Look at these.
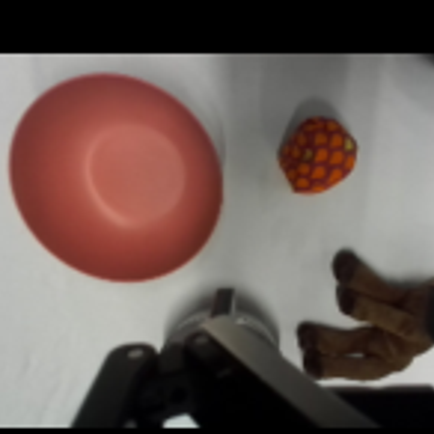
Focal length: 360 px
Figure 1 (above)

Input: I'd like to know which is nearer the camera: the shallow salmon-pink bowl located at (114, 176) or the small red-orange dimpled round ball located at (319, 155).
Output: The small red-orange dimpled round ball.
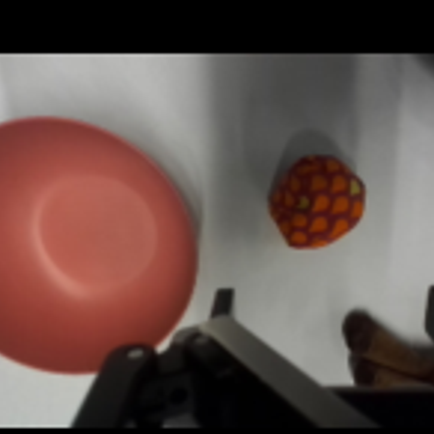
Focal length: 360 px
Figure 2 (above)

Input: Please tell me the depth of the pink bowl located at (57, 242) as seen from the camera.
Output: 30.6 cm.
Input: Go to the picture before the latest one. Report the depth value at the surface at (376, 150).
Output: 34.6 cm.
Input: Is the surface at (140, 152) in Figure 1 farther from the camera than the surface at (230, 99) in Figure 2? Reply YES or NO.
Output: YES.
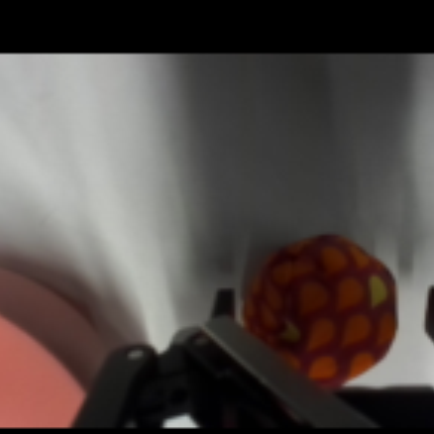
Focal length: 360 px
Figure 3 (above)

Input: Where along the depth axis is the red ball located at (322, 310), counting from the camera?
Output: 12.8 cm.
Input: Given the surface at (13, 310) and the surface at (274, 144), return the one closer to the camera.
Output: The surface at (13, 310).
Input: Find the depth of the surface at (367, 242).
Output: 16.8 cm.
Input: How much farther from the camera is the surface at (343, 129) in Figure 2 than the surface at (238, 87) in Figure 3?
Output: 11.3 cm.
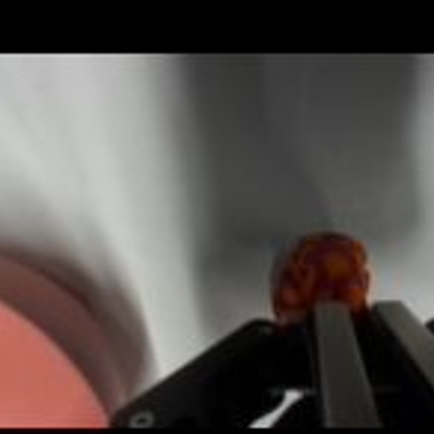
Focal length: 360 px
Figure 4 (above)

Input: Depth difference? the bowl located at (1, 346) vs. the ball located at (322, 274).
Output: 6.8 cm.
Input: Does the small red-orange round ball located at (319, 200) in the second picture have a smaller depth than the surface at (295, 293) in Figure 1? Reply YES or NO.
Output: YES.
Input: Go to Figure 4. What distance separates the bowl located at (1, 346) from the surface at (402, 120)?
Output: 23.1 cm.
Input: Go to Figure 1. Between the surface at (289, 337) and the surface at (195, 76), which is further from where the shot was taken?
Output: The surface at (289, 337).
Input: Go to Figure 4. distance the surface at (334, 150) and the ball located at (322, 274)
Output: 6.3 cm.
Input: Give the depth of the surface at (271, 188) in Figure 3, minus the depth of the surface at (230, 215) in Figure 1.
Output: -20.6 cm.
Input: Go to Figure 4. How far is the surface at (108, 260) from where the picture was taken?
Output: 18.5 cm.
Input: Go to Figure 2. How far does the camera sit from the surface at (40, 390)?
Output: 33.4 cm.
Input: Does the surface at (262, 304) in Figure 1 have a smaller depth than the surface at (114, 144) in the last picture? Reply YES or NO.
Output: NO.
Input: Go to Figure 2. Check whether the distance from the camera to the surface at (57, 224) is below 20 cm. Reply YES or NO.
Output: NO.
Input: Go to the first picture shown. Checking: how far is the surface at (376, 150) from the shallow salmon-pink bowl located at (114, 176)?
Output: 25.9 cm.
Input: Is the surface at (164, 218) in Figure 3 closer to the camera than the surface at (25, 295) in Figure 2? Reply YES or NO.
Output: YES.
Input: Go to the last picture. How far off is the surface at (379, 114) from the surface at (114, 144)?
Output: 12.0 cm.
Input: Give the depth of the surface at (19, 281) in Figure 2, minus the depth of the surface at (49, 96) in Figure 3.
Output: 12.5 cm.
